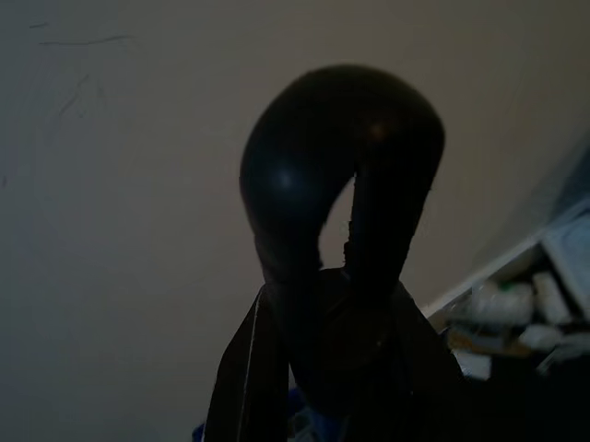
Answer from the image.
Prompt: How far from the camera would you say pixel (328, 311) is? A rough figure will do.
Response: 3 inches

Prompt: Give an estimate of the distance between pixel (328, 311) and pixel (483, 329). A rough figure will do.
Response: 23 inches

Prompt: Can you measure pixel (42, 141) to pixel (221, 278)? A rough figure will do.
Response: 8 inches

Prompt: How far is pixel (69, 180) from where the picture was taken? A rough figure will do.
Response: 10 inches

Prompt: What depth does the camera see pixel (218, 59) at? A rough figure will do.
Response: 9 inches

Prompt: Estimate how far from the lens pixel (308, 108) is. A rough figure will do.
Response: 2 inches

